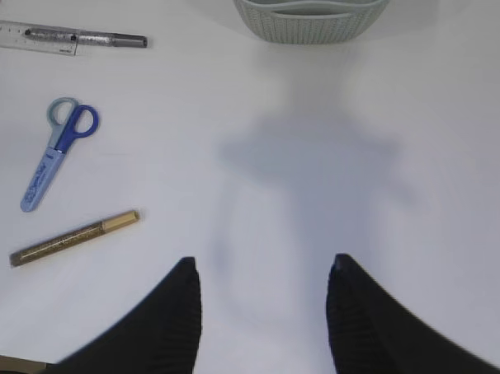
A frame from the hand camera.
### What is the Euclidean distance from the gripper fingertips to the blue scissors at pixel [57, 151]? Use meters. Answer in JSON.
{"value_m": 0.365}

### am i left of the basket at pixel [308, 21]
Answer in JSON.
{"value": true}

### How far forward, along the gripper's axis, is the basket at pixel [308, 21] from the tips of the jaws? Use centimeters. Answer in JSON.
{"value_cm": 27.8}

